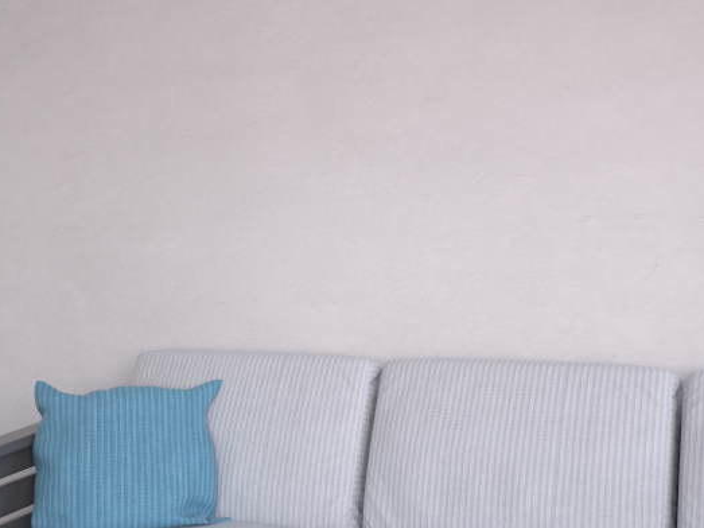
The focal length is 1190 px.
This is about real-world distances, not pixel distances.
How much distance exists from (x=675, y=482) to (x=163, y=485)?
1.08 meters

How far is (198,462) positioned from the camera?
270 centimetres

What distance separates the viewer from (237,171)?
305cm

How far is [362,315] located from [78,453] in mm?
737

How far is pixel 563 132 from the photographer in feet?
8.74

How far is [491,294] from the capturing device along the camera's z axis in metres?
2.76

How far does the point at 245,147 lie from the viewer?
3.03 m

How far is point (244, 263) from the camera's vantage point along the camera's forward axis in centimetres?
305

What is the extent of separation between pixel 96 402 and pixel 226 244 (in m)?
0.58

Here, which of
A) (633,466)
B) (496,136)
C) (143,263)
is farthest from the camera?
(143,263)

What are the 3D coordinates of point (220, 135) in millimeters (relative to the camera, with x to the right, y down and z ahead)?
(-340, -332, 3068)

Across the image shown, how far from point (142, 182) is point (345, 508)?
1.08 m

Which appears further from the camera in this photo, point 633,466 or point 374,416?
point 374,416

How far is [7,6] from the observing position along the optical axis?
336 centimetres

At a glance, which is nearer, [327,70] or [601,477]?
[601,477]

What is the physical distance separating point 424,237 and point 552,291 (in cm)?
33

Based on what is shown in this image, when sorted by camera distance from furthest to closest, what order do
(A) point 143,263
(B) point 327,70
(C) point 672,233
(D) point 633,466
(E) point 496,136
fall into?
(A) point 143,263, (B) point 327,70, (E) point 496,136, (C) point 672,233, (D) point 633,466

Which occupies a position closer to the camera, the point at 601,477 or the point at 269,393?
the point at 601,477

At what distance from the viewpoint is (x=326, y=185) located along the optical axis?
294 centimetres

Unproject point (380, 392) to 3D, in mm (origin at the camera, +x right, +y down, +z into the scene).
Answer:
(63, 285, 2675)

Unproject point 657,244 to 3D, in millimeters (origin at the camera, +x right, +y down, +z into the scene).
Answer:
(665, -43, 2586)

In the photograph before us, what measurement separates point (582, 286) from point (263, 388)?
766 millimetres

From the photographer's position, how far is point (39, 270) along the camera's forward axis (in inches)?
132
